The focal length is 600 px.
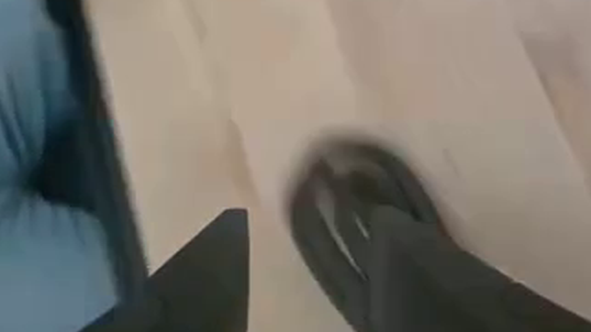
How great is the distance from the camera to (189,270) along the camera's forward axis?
0.077m

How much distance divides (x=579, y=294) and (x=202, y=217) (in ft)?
0.394

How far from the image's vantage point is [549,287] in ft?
0.502

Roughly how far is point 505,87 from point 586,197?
34 millimetres

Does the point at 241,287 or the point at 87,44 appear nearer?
the point at 241,287

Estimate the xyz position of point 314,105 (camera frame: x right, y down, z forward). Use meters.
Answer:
(0.006, -0.019, 0.190)

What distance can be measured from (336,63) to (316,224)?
5.0 cm

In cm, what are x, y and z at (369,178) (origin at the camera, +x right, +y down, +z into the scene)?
(2.1, 0.4, 17.8)

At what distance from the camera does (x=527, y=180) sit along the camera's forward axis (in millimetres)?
156

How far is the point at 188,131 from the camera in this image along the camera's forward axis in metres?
0.218

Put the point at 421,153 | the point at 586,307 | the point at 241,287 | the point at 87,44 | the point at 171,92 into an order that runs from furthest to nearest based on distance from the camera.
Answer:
the point at 87,44 → the point at 171,92 → the point at 421,153 → the point at 586,307 → the point at 241,287

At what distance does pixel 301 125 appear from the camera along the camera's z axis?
0.192 meters

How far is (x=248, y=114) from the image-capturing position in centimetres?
20.4

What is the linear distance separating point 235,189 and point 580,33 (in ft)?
0.375

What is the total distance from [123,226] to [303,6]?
0.361 feet

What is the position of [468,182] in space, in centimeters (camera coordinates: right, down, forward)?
(4.6, 0.4, 16.4)

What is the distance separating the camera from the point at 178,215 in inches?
8.64

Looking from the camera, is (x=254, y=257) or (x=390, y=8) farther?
(x=254, y=257)

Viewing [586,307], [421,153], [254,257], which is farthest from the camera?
[254,257]

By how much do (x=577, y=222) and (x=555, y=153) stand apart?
0.018 metres

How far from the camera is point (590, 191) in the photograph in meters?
0.148

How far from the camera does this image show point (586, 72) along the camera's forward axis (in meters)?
0.149

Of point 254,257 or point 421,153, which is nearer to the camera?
point 421,153
